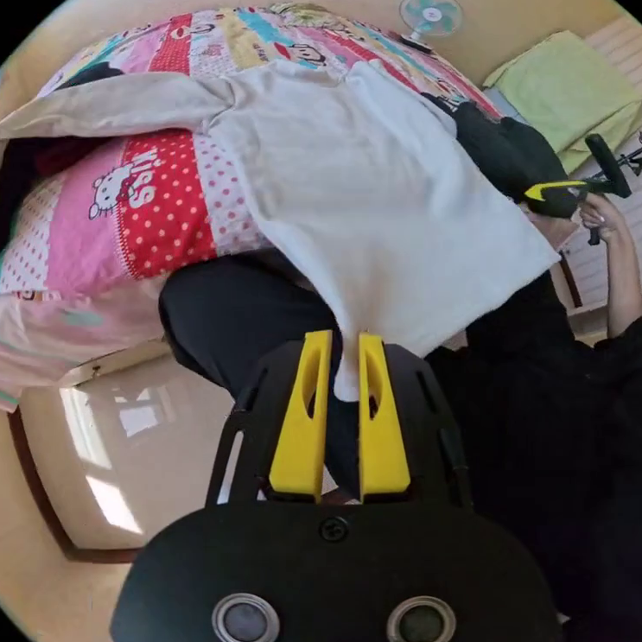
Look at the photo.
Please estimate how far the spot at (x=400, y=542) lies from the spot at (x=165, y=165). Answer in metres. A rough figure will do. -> around 0.43 m
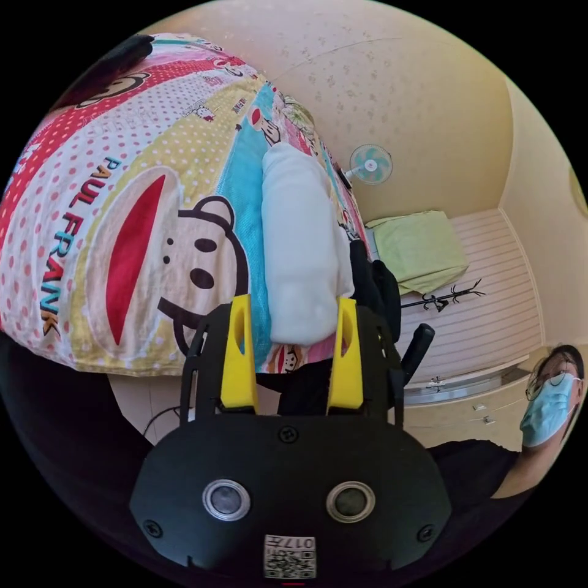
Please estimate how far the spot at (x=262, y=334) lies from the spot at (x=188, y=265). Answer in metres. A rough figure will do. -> around 0.12 m
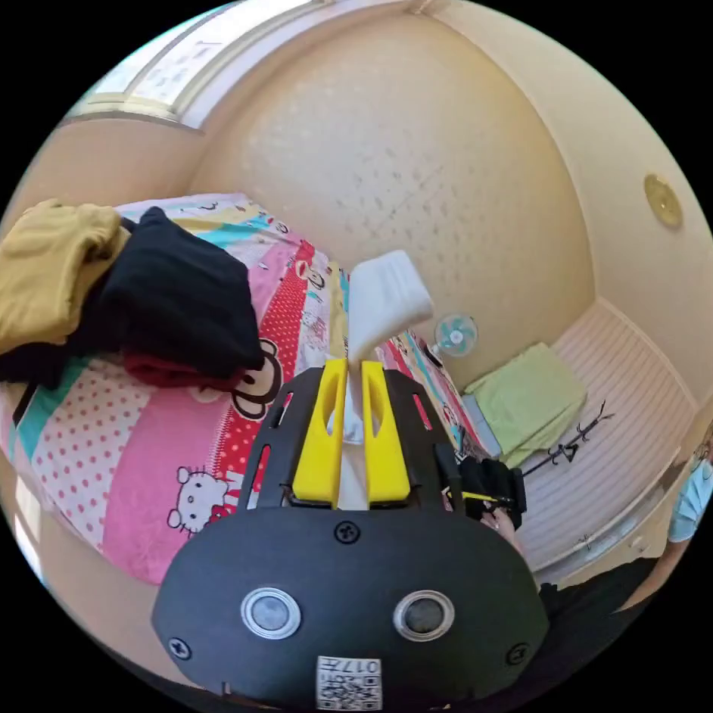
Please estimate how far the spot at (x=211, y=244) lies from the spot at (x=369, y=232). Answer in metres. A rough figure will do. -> around 1.35 m
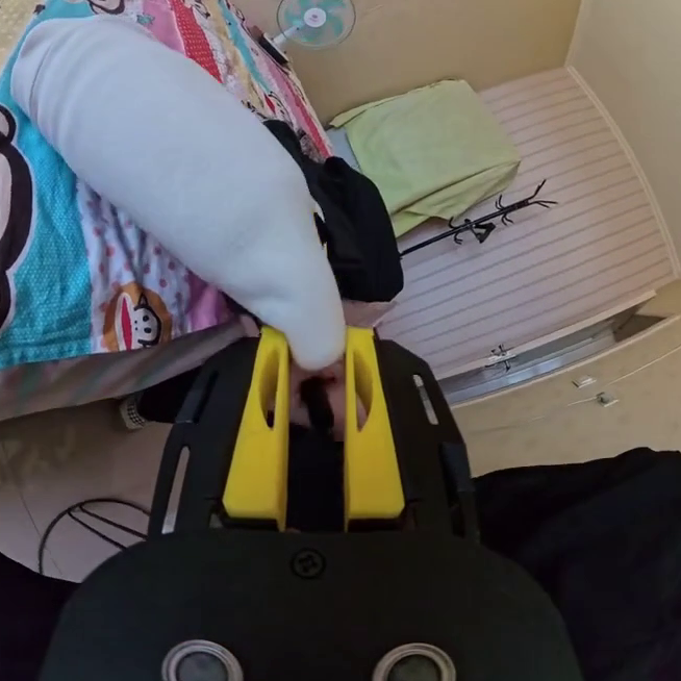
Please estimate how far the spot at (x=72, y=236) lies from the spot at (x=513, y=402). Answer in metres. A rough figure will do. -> around 1.79 m
